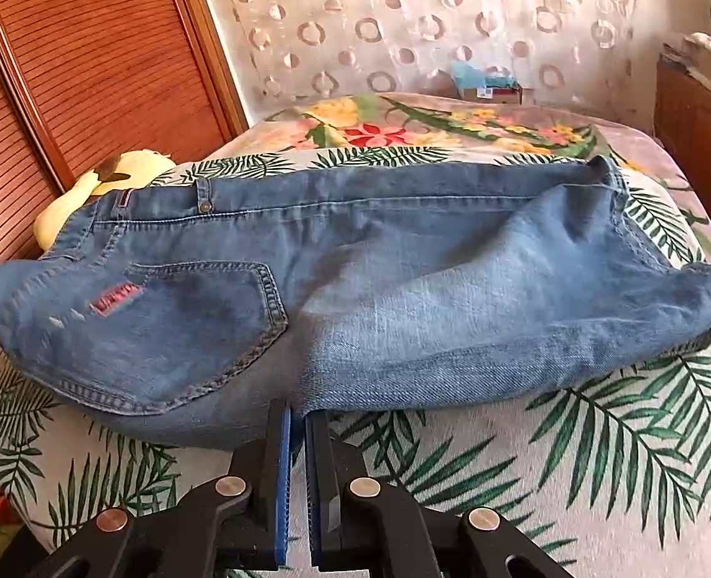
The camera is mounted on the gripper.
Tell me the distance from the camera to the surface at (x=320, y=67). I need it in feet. The camera sees the surface at (x=320, y=67) at a depth of 6.0 feet.
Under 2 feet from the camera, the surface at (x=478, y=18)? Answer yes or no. no
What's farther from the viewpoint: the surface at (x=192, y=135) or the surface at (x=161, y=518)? Given the surface at (x=192, y=135) and the surface at (x=161, y=518), the farther one from the lens is the surface at (x=192, y=135).
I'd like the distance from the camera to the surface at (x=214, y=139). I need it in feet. By my estimate, the surface at (x=214, y=139) is 4.1 feet from the camera.
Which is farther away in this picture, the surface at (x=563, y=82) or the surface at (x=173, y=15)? Comparing the surface at (x=563, y=82) with the surface at (x=173, y=15), the object at greater depth is the surface at (x=563, y=82).
